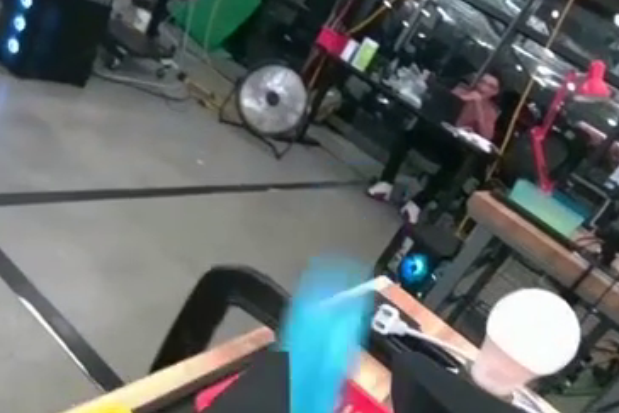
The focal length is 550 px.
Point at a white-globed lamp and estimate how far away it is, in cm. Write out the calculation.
Position in the image: (533, 328)
Opposite edges: (477, 360), (574, 312)
Size in pixels = √((574 - 477)² + (360 - 312)²) = 108 px
Actual size ≈ 6.9 cm
Depth = focal length · actual size / size in pixels = 550 · 6.9 / 108 = 35.1 cm
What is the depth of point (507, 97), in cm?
368.1
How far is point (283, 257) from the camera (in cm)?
267.2
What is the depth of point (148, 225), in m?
2.28
